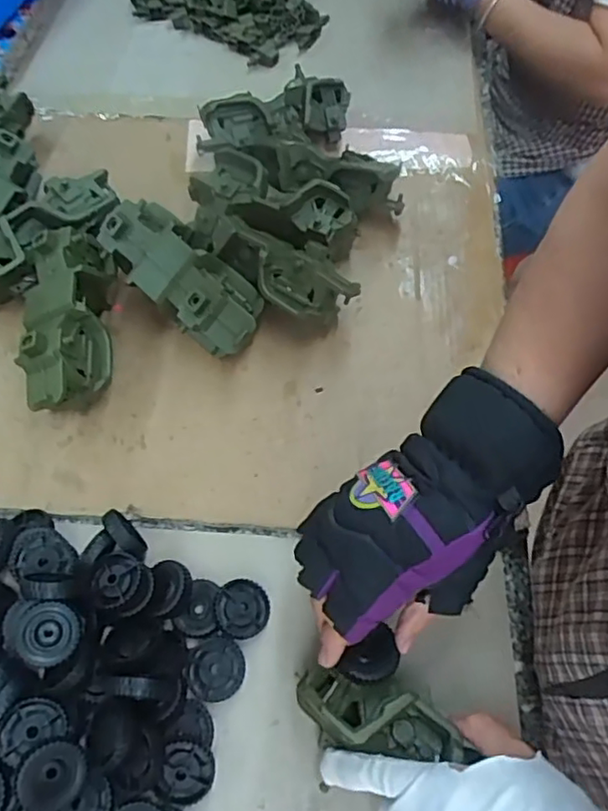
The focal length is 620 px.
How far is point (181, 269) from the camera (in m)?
0.565
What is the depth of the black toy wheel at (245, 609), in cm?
48.8
